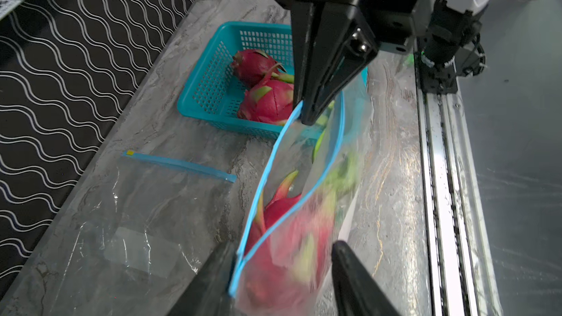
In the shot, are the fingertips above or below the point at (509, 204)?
The fingertips appear below the point at (509, 204) in the shot.
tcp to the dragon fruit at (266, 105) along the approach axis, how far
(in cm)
35.1 cm from the fingertips.
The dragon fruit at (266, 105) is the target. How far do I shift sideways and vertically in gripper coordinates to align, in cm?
It's 3.7 cm to the left and 7.8 cm down in the gripper's frame.
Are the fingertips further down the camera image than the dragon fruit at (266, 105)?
Yes.
